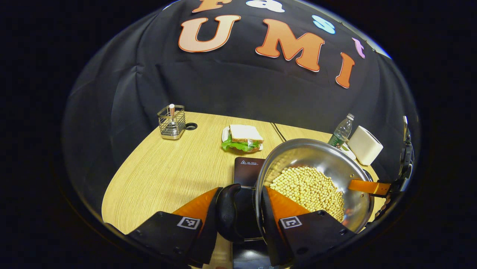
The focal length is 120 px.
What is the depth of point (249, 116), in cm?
64.9
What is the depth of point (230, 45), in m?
0.406
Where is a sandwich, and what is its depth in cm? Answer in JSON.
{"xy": [244, 139], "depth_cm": 39.0}
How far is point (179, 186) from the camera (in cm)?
24.4
